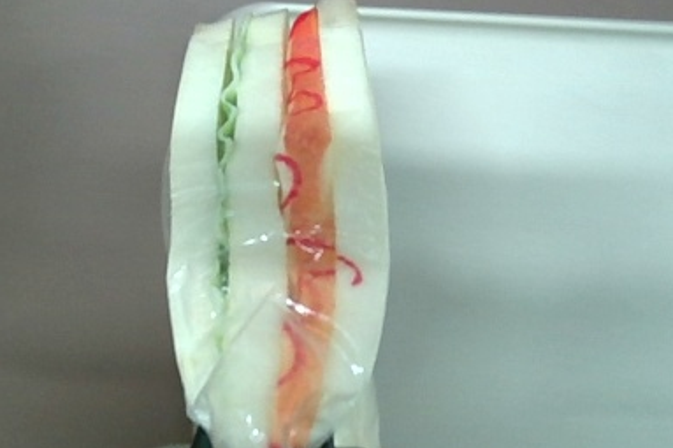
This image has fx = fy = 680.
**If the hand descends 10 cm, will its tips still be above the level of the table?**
yes

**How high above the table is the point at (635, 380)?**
approximately 0.0 cm

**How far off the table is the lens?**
approximately 31.0 cm

